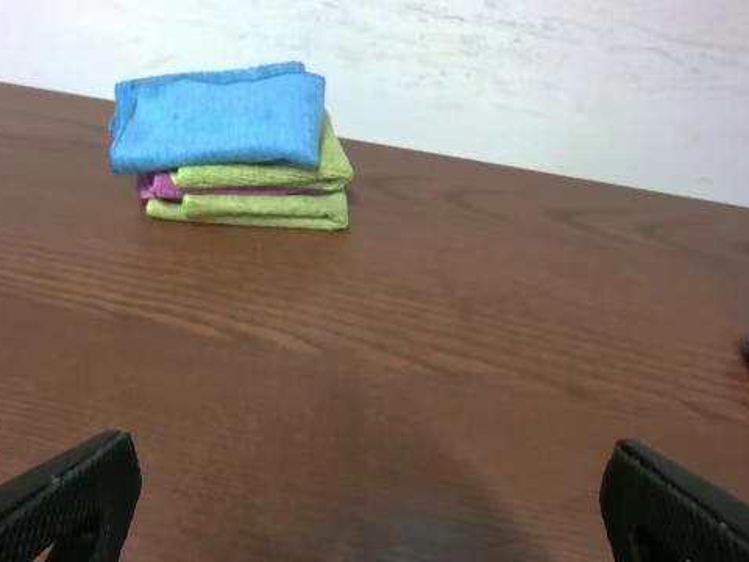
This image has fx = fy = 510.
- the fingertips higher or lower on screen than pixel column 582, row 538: higher
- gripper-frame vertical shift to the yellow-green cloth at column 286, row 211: 63 millimetres down
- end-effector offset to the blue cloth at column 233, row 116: 108 millimetres to the left, 13 millimetres up, 354 millimetres forward
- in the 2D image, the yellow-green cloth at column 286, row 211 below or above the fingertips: above
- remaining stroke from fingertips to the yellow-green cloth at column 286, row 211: 340 millimetres
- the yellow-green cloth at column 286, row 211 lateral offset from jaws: 68 millimetres to the left
